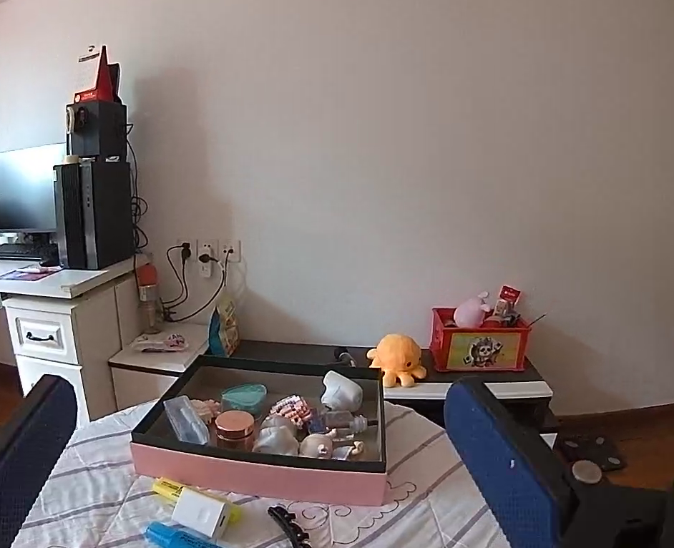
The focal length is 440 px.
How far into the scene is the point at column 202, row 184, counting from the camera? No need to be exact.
Approximately 156 cm.
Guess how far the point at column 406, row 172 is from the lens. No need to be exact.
Approximately 153 cm.
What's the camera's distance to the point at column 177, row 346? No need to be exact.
Approximately 140 cm.
